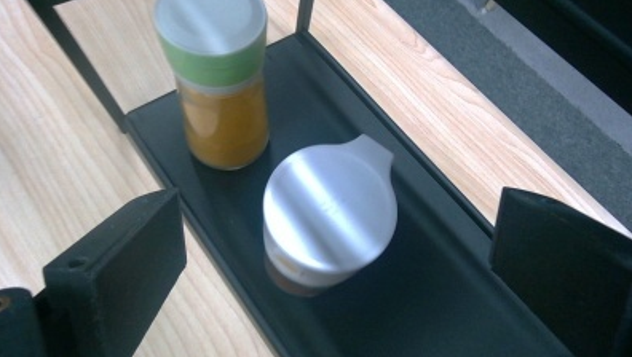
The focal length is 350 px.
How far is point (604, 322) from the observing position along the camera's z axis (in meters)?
0.068

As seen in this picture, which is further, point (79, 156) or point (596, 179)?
point (596, 179)

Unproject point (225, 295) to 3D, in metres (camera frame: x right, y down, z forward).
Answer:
(-0.084, 0.108, 0.319)

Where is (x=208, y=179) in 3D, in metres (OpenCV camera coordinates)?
(-0.110, 0.001, 0.350)

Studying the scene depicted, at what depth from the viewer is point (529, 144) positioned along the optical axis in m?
0.432

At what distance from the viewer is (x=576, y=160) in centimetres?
132.7

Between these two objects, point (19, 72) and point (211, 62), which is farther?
point (19, 72)

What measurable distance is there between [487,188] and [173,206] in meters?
0.383

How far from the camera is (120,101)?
1.283 ft

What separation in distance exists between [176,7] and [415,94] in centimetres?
29.9

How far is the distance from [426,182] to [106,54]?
1.351 feet

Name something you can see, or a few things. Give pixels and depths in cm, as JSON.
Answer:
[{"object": "yellow spice jar", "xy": [217, 83], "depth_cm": 25.7}, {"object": "red spice jar", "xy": [329, 215], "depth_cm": 19.9}]

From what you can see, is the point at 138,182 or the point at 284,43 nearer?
the point at 138,182

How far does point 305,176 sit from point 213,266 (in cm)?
17.3

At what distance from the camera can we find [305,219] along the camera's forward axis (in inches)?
7.80

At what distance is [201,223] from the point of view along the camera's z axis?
330 mm

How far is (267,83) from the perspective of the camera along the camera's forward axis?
0.408 m

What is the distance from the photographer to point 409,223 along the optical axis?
13.87 inches
